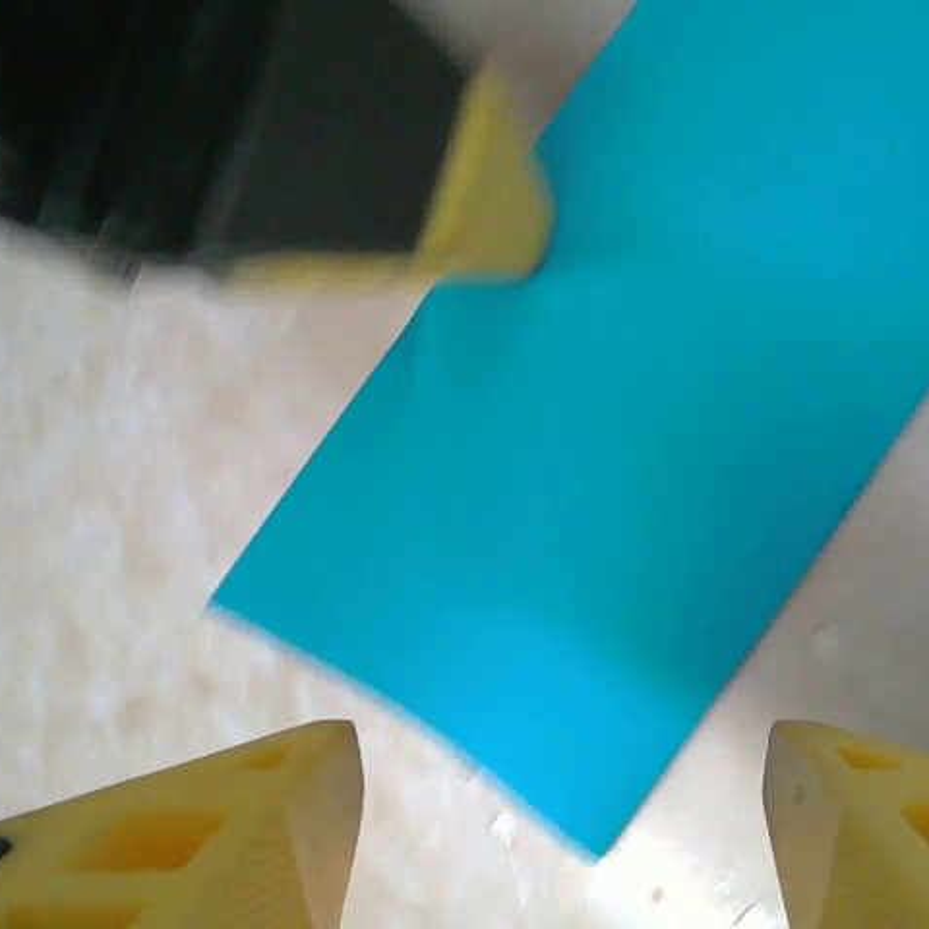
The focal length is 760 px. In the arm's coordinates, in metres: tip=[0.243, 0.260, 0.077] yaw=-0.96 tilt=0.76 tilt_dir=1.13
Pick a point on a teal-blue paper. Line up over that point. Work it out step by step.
Teal-blue paper: at (583, 482)
Spot straight below the gripper: (703, 705)
Gap right in the picture ≈ -0.024 m
Gap up in the picture ≈ 0.046 m
Picture right, in the arm's axes = (cos(yaw), sin(yaw)) = (cos(-0.96), sin(-0.96)) = (0.574, -0.819)
Picture up, in the arm's axes = (-sin(yaw), cos(yaw)) = (0.819, 0.574)
Move = gap right × picture right + gap up × picture up = -0.024 × (0.574, -0.819) + 0.046 × (0.819, 0.574) = (0.024, 0.046) m
New position = tip + move = (0.243, 0.260) + (0.024, 0.046) = (0.267, 0.306) m
Length of the move = √(0.024² + 0.046²) = 0.052 m
Lined up before moving (within 0.02 m)? 0.052 ≥ 0.02, so no
